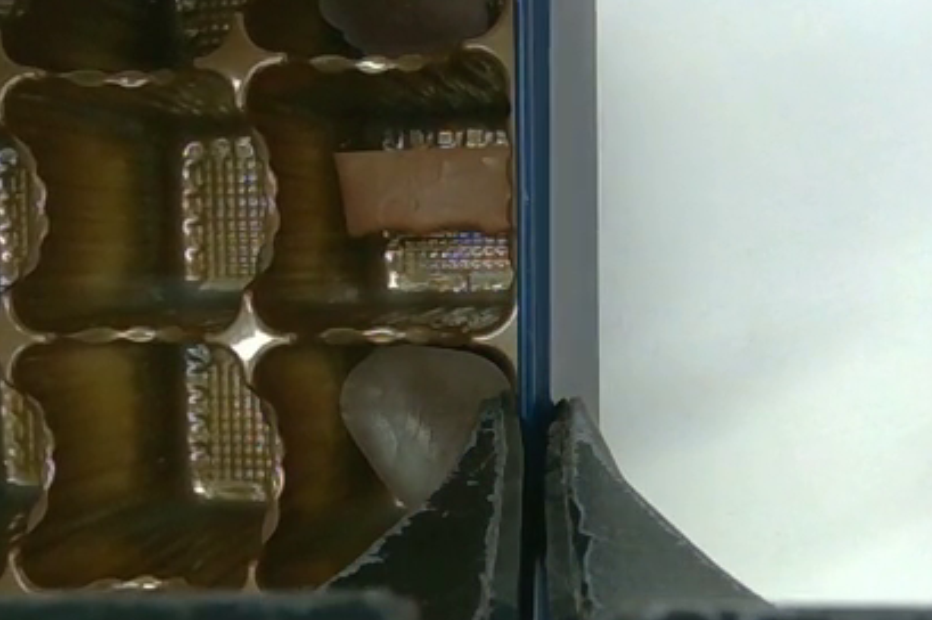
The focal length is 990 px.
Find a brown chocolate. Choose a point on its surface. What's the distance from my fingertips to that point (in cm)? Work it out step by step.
Where the fingertips would meet: pixel (538, 418), depth ≈ 15.0 cm
Brown chocolate: pixel (422, 190), depth ≈ 17.4 cm
Forward = object depth − fingertip depth = 17.4 − 15.0 = 2.4 cm
Right of the fingertips ≈ -2.1 cm
Down from the fingertips ≈ -3.7 cm
Total distance = √(forward² + right² + down²) = √(2.4² + (-2.1)² + (-3.7)²) = 4.9 cm
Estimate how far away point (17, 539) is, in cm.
18.3
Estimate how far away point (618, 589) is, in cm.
7.8
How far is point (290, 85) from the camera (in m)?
0.17
